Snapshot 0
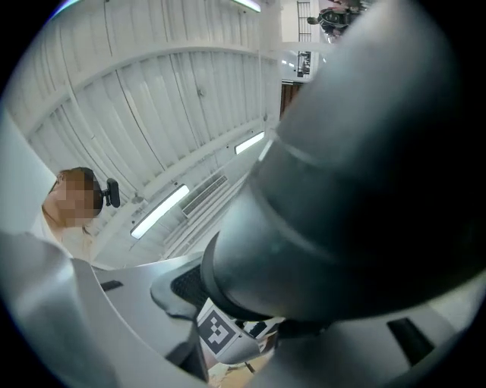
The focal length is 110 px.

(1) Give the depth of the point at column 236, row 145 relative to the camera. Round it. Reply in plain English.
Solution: The camera is 8 feet from the point at column 236, row 145.
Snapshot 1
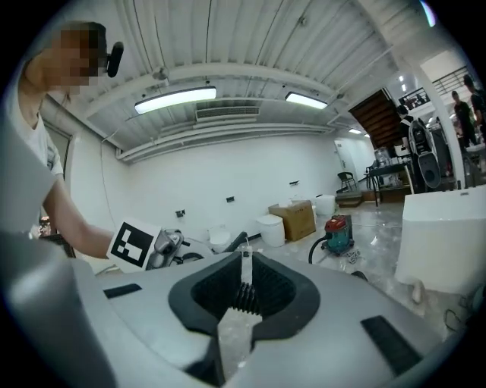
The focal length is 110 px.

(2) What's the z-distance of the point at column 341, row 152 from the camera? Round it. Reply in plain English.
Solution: It's roughly 12 feet from the lens.
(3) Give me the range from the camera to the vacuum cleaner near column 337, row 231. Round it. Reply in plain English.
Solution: Around 4 feet.
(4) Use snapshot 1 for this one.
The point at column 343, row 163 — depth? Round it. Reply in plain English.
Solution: The camera is 12 feet from the point at column 343, row 163.
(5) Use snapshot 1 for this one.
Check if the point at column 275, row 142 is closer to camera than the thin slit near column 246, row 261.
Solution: nope
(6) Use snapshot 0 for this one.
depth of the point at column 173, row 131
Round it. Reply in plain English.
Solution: Somewhere near 5 feet.
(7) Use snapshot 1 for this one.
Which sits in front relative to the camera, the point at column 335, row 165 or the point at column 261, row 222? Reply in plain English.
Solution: It looks like the point at column 261, row 222 is nearer.
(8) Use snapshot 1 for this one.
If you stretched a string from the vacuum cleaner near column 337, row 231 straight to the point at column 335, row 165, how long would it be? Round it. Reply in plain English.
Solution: ~12 feet
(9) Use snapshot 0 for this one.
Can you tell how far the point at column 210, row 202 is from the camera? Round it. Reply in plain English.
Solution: Maybe 8 feet.
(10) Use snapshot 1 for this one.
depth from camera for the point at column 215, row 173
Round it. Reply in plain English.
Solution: The camera is 8 feet from the point at column 215, row 173.
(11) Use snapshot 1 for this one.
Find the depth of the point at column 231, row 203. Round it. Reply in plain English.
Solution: 9 feet from the camera.
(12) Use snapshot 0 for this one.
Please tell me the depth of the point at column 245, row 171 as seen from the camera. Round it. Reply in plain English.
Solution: It's 12 feet away.
